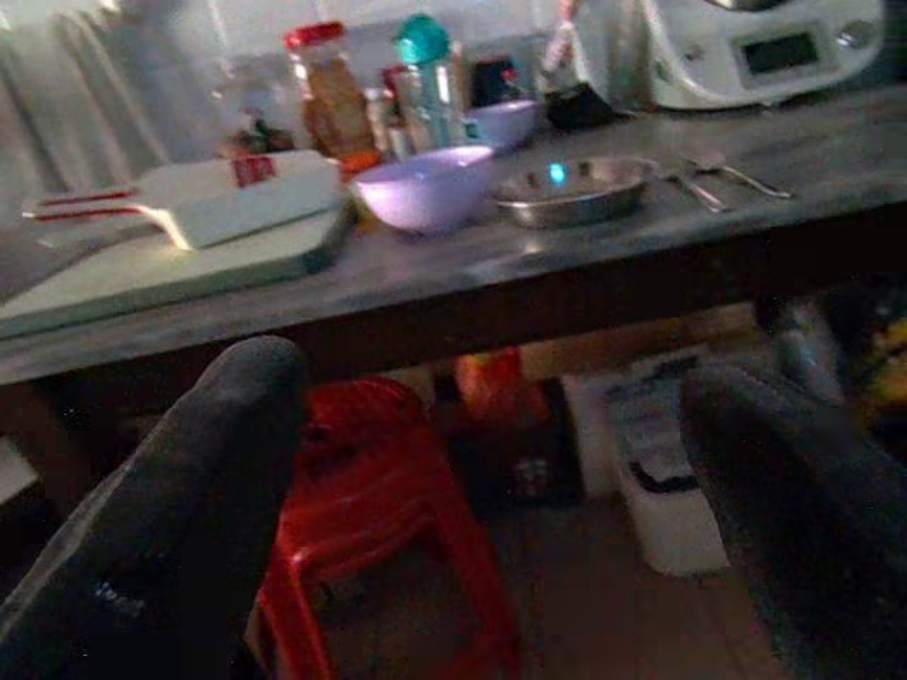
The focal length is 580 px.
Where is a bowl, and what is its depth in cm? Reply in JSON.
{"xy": [423, 194], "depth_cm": 53.1}
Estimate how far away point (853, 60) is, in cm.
74.9
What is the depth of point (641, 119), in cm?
90.1
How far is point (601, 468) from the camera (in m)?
1.142
